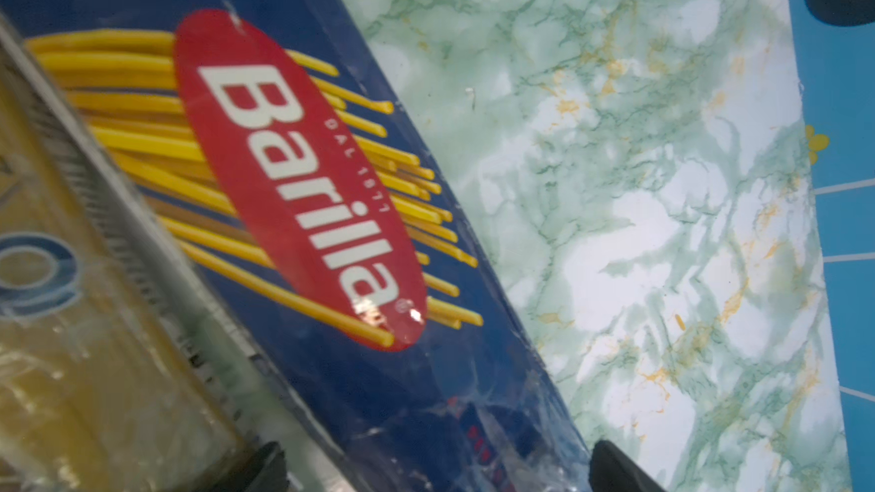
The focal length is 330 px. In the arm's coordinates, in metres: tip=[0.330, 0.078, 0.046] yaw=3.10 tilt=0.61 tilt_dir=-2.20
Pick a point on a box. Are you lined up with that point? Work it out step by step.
Box: at (305, 186)
Where the gripper would land, going straight down: (434, 457)
Offset right in the image ≈ -0.035 m
Offset up in the image ≈ 0.068 m
Image right, in the arm's axes = (cos(yaw), sin(yaw)) = (cos(3.10), sin(3.10)) = (-0.999, 0.042)
Image up, in the arm's axes = (-sin(yaw), cos(yaw)) = (-0.042, -0.999)
Move = offset right * image right + offset up * image up = -0.035 * (-0.999, 0.042) + 0.068 * (-0.042, -0.999) = (0.032, -0.069) m
New position = tip + move = (0.330, 0.078) + (0.032, -0.069) = (0.362, 0.009) m
Length of the move = sqrt(0.032^2 + (-0.069)^2) = 0.076 m
Lined up (within 0.02 m)? 0.076 >= 0.02, so no
